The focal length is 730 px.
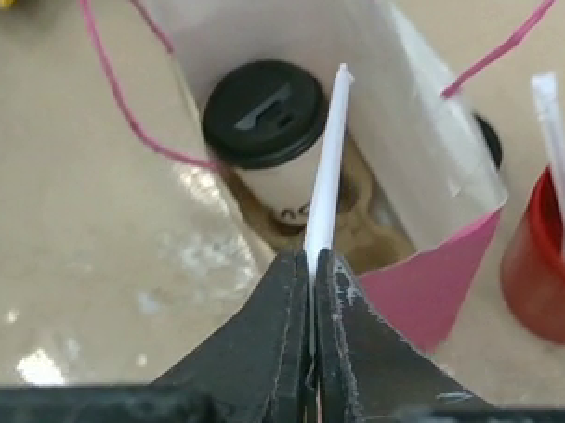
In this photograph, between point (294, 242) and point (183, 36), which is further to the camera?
point (294, 242)

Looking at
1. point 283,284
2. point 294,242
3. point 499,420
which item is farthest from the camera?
point 294,242

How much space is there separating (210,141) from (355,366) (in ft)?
1.40

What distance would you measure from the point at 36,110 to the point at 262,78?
0.977 ft

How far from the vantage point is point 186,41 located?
461 mm

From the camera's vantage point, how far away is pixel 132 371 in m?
0.60

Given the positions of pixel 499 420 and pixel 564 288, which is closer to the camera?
pixel 499 420

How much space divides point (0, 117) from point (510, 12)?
49.9 centimetres

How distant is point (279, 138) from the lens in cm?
47.8

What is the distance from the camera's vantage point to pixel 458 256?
35.5cm

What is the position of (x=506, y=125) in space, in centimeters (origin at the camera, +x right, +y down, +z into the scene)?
(19.9, -7.7, 63.9)

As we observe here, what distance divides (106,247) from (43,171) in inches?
4.04

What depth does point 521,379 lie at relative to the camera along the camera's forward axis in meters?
0.56

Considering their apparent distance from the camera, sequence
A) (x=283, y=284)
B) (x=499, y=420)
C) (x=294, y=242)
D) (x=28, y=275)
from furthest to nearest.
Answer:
1. (x=28, y=275)
2. (x=294, y=242)
3. (x=283, y=284)
4. (x=499, y=420)

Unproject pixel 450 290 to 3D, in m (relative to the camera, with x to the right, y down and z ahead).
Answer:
(0.096, 0.045, 0.415)

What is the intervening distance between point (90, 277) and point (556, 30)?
0.48 m

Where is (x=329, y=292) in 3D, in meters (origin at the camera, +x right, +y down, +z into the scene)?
(0.008, 0.013, 0.117)

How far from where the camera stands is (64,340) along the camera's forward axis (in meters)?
0.62

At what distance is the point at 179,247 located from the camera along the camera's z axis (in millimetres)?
635

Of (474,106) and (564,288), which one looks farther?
(474,106)

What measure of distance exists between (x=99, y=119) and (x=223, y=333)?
0.62 m

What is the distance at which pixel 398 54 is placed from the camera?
0.40m

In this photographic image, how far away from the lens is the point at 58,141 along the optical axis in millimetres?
691
